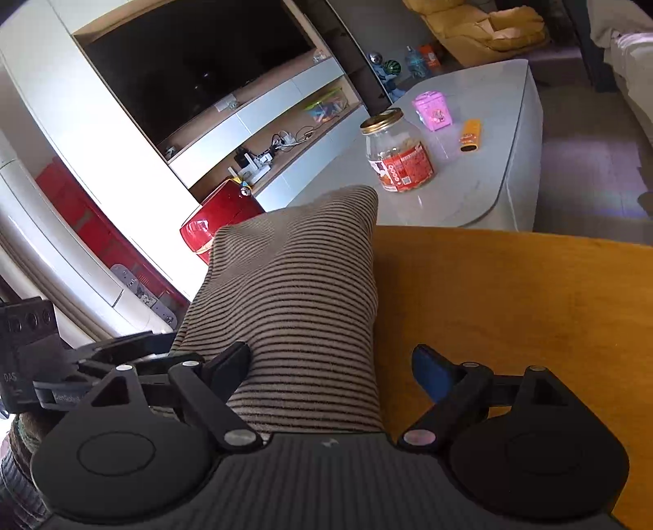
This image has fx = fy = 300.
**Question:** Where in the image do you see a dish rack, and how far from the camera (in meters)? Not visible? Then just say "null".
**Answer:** null

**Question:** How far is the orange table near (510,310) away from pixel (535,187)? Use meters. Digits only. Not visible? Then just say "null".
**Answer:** 0.68

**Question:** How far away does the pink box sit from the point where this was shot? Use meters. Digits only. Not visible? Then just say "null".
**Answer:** 0.64

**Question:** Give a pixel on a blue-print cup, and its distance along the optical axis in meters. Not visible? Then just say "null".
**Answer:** null

